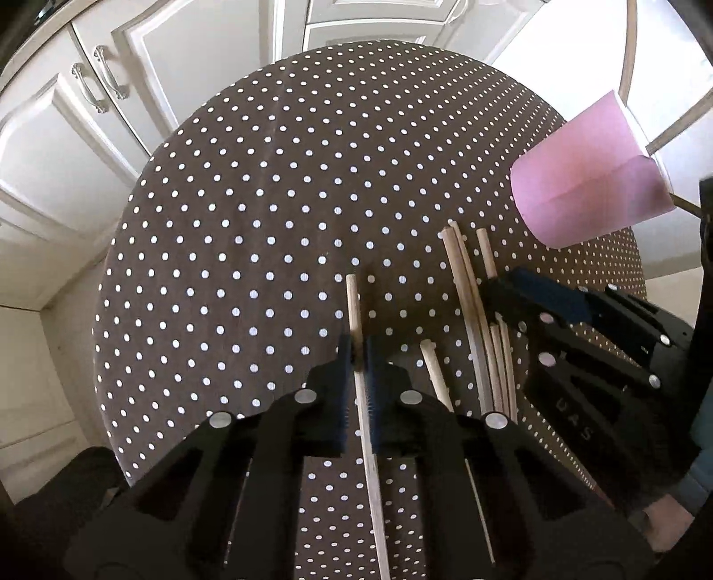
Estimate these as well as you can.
1. What's the distance from my viewpoint to the point at <534, 418>? No need to be exact.
About 14 centimetres
2. What's the depth of the point at <170, 171> in this frame? No need to be exact.
About 12 centimetres
3. Identify whichever of the point at <333, 67> and the point at <132, 306> lies farther from the camera.
The point at <333, 67>
4. Would you say the point at <152, 349> or the point at <398, 77> is farther from the camera?
The point at <398, 77>
5. Tell me how far it is between the point at <170, 171> and the point at <152, 349>. No need to be exact.
About 9 centimetres
6. So how far away from us is the point at <244, 427> in this picture? No need to be exact.
About 7 centimetres
